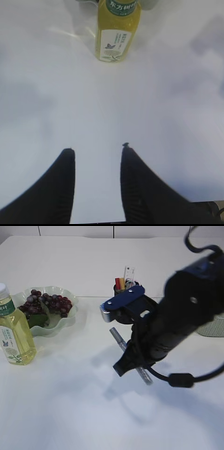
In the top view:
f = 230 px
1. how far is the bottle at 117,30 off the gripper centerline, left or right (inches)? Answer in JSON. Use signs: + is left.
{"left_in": -1.1}
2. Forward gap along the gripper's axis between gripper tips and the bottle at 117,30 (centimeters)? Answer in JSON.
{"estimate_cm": 24.1}
